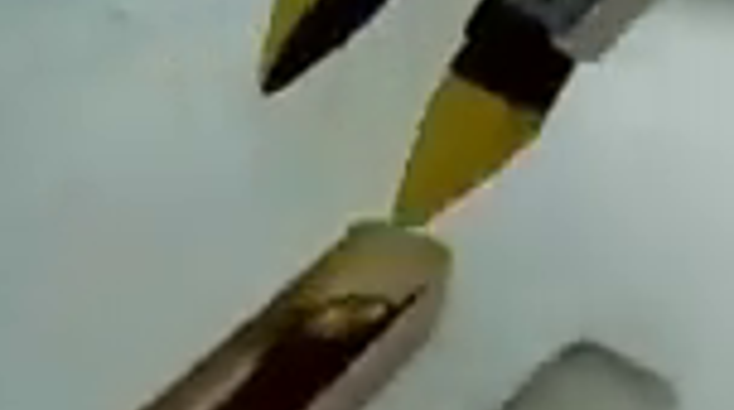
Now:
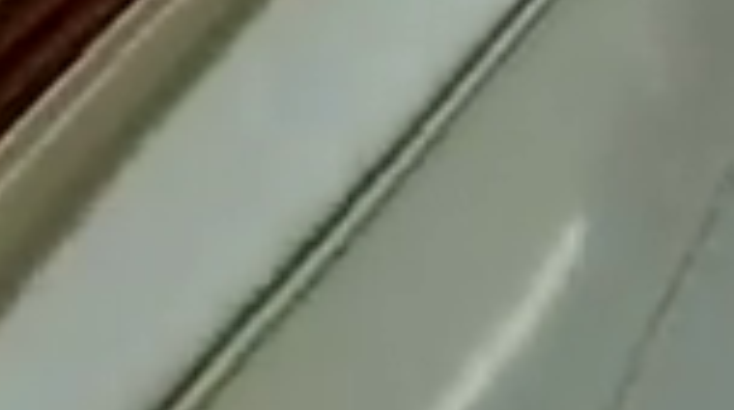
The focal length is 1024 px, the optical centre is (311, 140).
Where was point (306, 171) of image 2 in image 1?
out of view
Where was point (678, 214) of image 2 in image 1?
out of view
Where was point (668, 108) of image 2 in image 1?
out of view
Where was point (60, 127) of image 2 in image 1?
out of view
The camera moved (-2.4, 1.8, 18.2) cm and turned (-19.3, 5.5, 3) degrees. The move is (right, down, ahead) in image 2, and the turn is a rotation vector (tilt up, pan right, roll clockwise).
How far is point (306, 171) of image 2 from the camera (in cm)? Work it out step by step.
Match in image 1: out of view, so can't triangulate
Depth by eye: about 16.6 cm
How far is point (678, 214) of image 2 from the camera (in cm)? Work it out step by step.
Match in image 1: out of view, so can't triangulate
Depth by eye: about 16.3 cm
